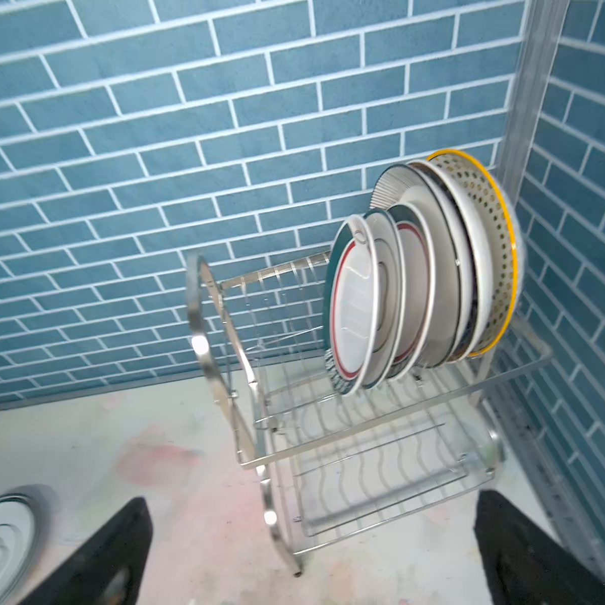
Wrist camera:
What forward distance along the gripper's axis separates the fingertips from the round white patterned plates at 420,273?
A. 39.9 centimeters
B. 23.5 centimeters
B
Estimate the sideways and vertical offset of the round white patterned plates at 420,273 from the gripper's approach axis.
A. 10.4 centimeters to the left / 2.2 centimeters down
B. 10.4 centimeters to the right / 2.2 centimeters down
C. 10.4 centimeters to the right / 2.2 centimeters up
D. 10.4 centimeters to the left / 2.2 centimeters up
B
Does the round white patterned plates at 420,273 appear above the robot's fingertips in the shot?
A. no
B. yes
B
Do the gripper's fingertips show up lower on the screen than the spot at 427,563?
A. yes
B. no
B
